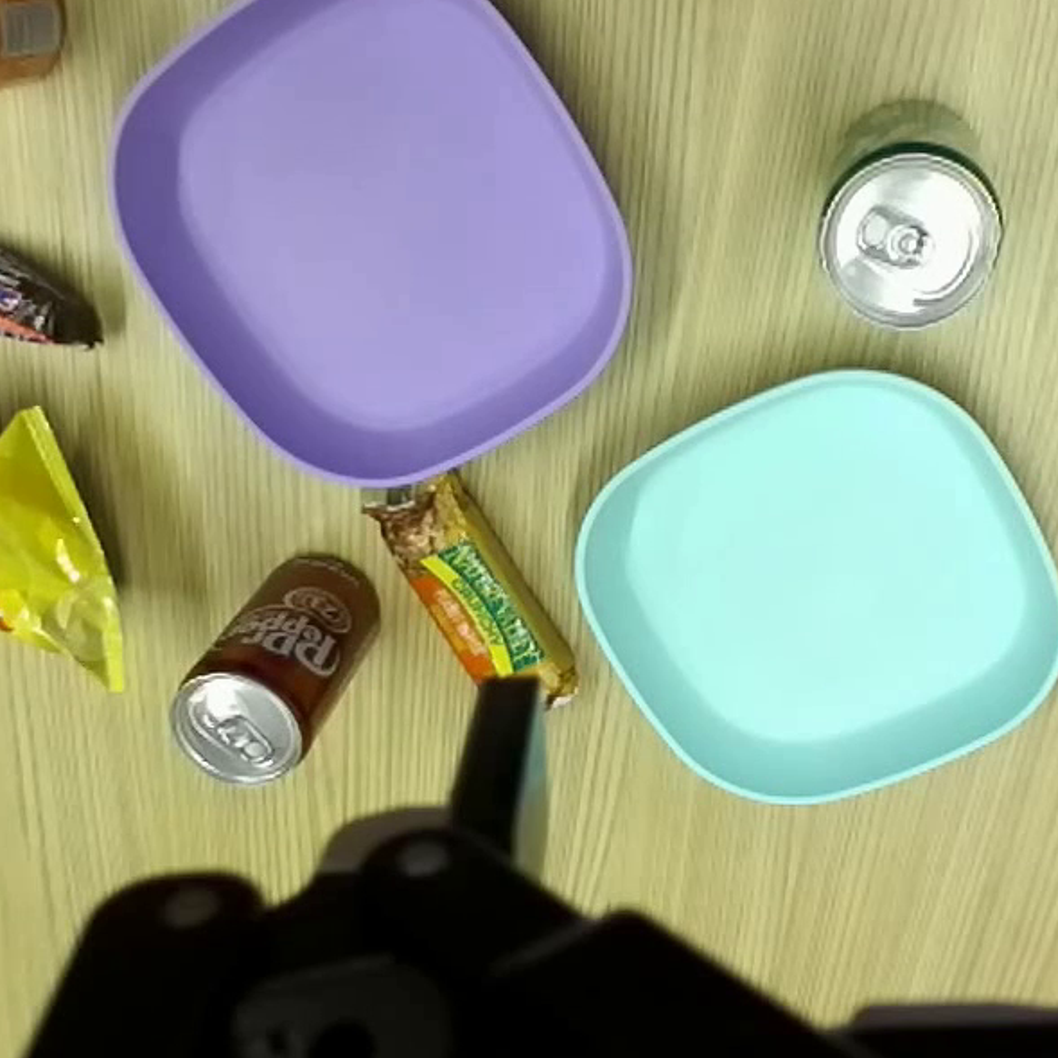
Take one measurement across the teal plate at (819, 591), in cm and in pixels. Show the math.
Real span ~ 18.4 cm
Edge pixels: (730, 407), (913, 774)
Span in the image = sqrt((913 - 730)**2 + (774 - 407)**2) = 410 px
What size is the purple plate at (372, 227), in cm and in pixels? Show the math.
Real span ~ 18.4 cm
Edge pixels: (232, 12), (513, 433)
Span in the image = sqrt((513 - 232)**2 + (433 - 12)**2) = 506 px
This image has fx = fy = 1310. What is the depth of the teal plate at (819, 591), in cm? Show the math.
Distance from the camera = focal length * real span / span in the image = 1310 * 18.4 / 410 = 58.8 cm
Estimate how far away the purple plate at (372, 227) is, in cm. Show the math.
Distance from the camera = focal length * real span / span in the image = 1310 * 18.4 / 506 = 47.6 cm
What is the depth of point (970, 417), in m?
0.499
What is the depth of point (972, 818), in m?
0.620
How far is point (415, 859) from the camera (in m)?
0.112
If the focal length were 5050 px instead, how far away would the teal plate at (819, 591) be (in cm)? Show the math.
Distance from the camera = focal length * real span / span in the image = 5050 * 18.4 / 410 = 226.6 cm
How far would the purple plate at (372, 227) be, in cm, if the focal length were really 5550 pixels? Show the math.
Distance from the camera = focal length * real span / span in the image = 5550 * 18.4 / 506 = 201.8 cm
